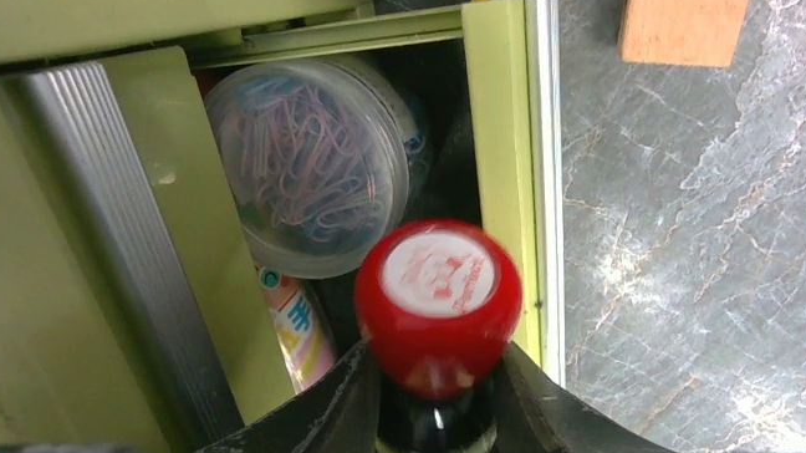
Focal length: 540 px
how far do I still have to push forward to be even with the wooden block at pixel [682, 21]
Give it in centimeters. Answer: around 6.5 cm
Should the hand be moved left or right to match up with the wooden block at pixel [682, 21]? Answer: right
